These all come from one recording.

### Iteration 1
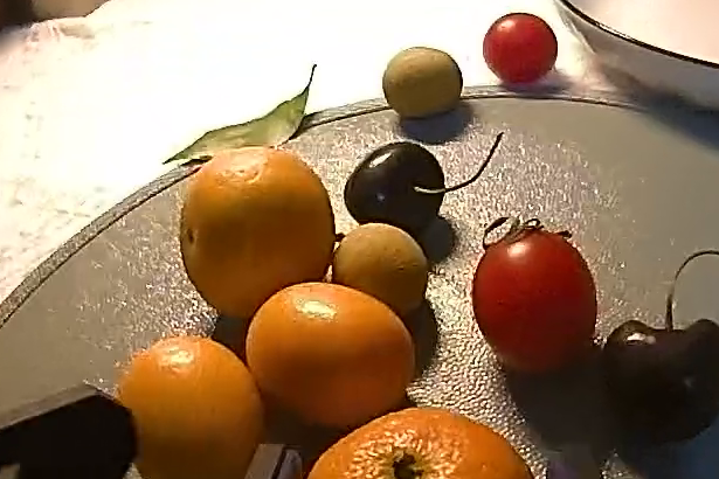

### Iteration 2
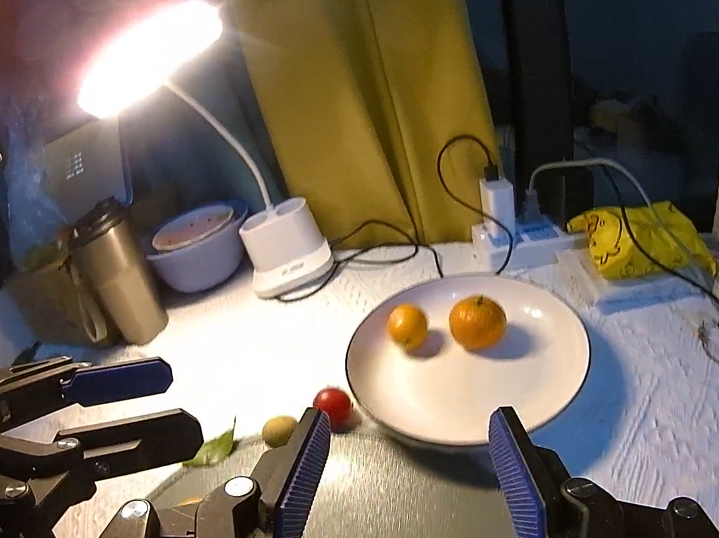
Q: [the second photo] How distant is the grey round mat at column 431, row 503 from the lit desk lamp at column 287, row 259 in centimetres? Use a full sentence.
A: The lit desk lamp at column 287, row 259 and the grey round mat at column 431, row 503 sit about 33.8 centimetres from each other.
